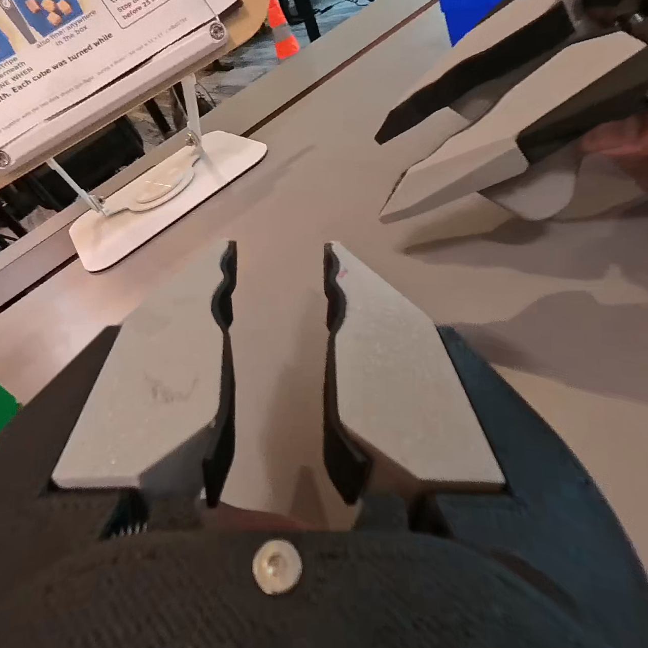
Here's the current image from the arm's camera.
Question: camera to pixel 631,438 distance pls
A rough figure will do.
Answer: The depth is 16cm.

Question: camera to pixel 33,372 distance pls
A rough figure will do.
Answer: The depth is 30cm.

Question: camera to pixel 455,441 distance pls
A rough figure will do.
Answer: The depth is 7cm.

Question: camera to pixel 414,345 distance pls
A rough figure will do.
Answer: The depth is 9cm.

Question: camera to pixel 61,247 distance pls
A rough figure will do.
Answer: The depth is 44cm.

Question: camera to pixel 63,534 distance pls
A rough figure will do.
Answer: The depth is 6cm.

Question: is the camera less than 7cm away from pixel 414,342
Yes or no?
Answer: No.

